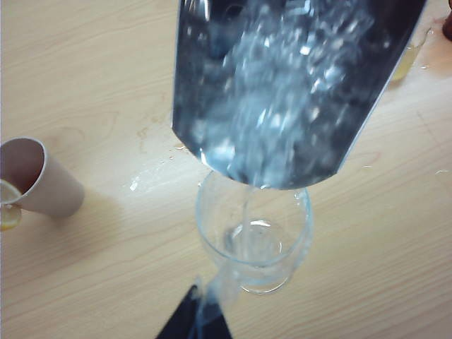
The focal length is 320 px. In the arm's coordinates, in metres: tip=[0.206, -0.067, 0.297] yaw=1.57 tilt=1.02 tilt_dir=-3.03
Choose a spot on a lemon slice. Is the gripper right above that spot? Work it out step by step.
Lemon slice: at (11, 213)
Where the gripper would land: (266, 333)
Offset right in the picture ~ -0.241 m
Offset up in the picture ~ 0.100 m
Picture right, in the arm's axes = (cos(yaw), sin(yaw)) = (cos(1.57), sin(1.57)) = (0.001, 1.000)
Picture up, in the arm's axes = (-sin(yaw), cos(yaw)) = (-1.000, 0.001)
Move = offset right * picture right + offset up * picture up = -0.241 * (0.001, 1.000) + 0.100 * (-1.000, 0.001) = (-0.100, -0.241) m
Target = tip + move = (0.206, -0.067) + (-0.100, -0.241) = (0.106, -0.308) m
Length of the move = sqrt((-0.100)**2 + (-0.241)**2) = 0.261 m
Lined up (within 0.02 m)? 0.261 >= 0.02, so no
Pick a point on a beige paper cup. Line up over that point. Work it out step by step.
Beige paper cup: at (52, 193)
Where the gripper would land: (266, 333)
Offset right in the picture ~ -0.222 m
Offset up in the picture ~ 0.131 m
Picture right, in the arm's axes = (cos(yaw), sin(yaw)) = (cos(1.57), sin(1.57)) = (0.001, 1.000)
Picture up, in the arm's axes = (-sin(yaw), cos(yaw)) = (-1.000, 0.001)
Move = offset right * picture right + offset up * picture up = -0.222 * (0.001, 1.000) + 0.131 * (-1.000, 0.001) = (-0.131, -0.222) m
Target = tip + move = (0.206, -0.067) + (-0.131, -0.222) = (0.075, -0.289) m
Length of the move = sqrt((-0.131)**2 + (-0.222)**2) = 0.258 m
Already lined up (within 0.02 m)? 0.258 >= 0.02, so no
